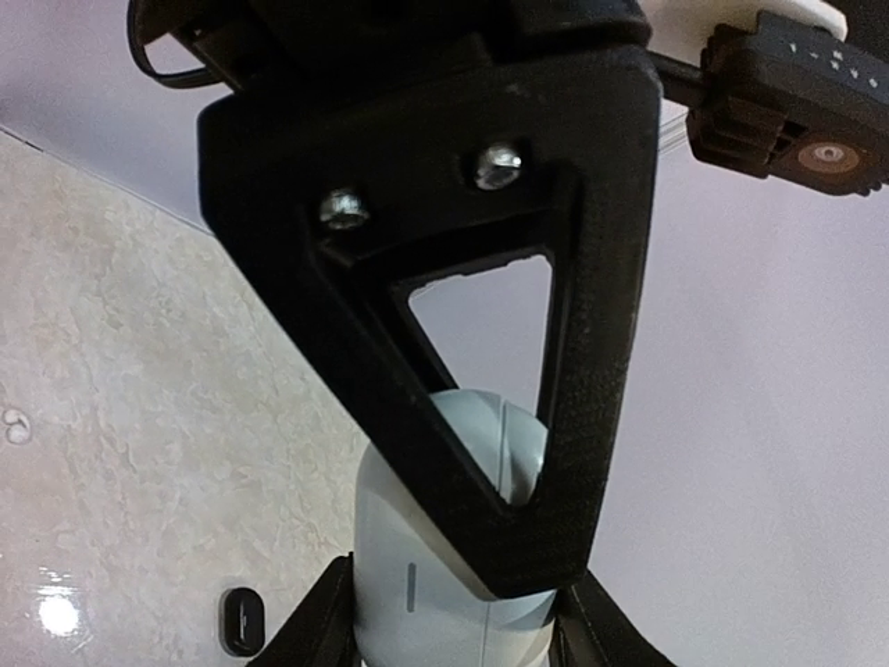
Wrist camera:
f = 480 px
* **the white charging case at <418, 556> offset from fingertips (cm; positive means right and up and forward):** (-0.6, 2.1, -1.1)
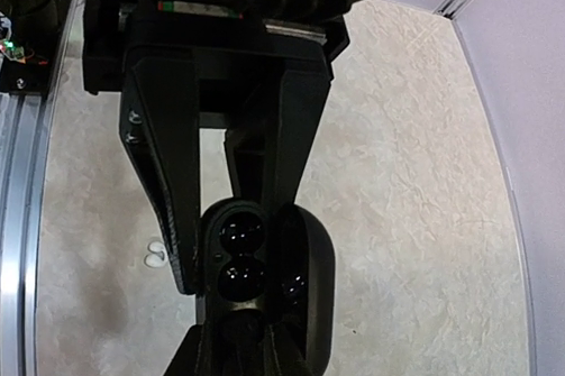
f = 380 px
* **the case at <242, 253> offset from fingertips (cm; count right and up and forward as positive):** (0.2, 0.7, 2.9)
